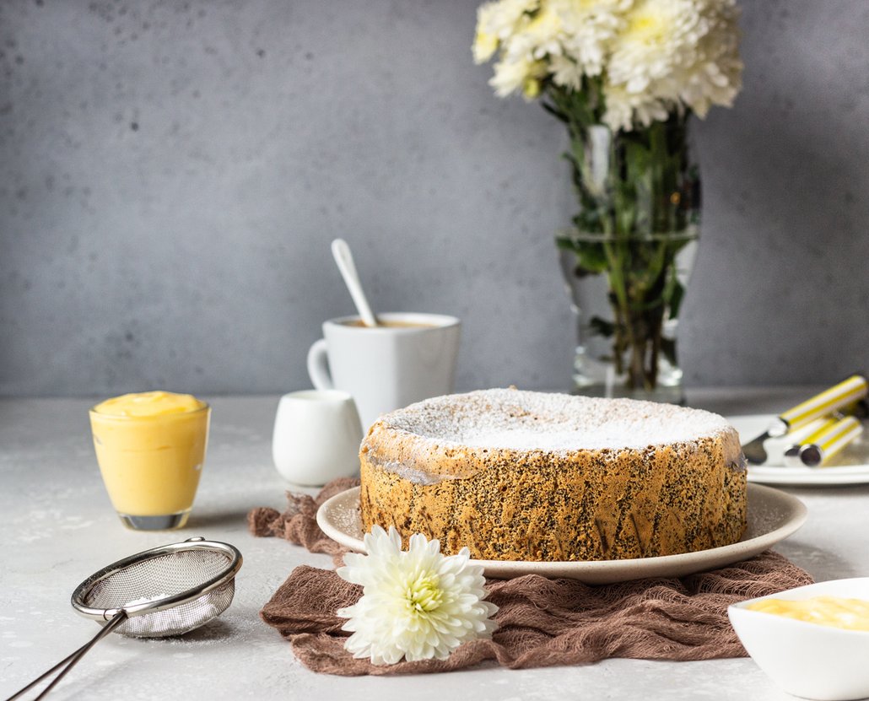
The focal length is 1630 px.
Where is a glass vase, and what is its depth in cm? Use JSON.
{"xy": [629, 256], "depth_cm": 119.1}
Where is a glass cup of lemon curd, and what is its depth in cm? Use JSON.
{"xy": [151, 456], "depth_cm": 93.0}
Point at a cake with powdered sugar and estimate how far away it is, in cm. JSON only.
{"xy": [555, 475], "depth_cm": 79.8}
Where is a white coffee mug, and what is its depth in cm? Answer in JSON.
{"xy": [385, 360], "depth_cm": 115.6}
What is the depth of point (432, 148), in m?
1.366
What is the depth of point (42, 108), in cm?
135.3
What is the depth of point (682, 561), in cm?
78.9
